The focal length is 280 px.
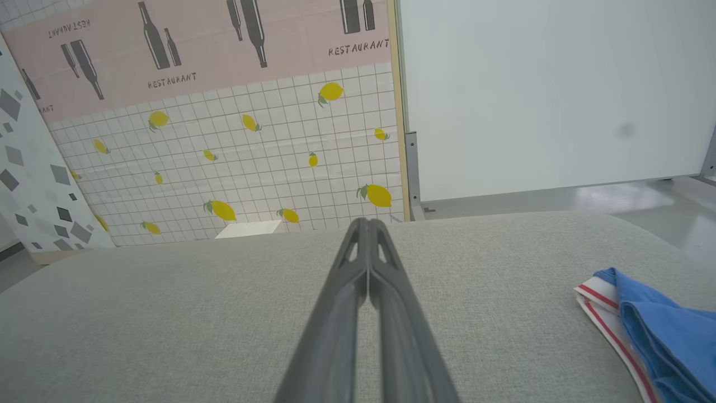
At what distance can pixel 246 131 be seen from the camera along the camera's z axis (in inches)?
35.82

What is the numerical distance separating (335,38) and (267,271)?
0.692 meters

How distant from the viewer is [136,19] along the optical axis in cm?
78.3

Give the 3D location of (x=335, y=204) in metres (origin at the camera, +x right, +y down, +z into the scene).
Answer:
(-0.081, 0.016, 0.996)

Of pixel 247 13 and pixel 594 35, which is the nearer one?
pixel 247 13

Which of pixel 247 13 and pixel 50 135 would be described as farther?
pixel 50 135

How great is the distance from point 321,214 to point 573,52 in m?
1.022

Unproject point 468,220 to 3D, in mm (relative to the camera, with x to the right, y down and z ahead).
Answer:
(178, 34, 446)

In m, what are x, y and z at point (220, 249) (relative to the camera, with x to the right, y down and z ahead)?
(-0.231, 0.084, 0.461)

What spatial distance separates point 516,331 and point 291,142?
2.702ft

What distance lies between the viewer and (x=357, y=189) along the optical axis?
3.168 feet

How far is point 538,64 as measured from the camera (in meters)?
0.922

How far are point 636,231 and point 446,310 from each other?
312 millimetres

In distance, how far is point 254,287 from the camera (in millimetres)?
343

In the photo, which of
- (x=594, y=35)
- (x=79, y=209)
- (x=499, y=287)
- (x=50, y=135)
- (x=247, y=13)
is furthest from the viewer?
(x=79, y=209)

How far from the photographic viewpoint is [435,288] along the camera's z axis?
0.983ft

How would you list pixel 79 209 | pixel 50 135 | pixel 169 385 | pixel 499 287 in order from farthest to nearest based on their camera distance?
pixel 79 209 > pixel 50 135 > pixel 499 287 > pixel 169 385

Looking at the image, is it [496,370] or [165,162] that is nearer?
[496,370]

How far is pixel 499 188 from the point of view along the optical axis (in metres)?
1.114

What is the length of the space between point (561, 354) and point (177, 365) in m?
0.336

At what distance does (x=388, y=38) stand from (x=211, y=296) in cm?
76.6

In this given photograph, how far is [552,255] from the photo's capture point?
1.070 ft

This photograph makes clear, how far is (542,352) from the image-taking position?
0.217 metres
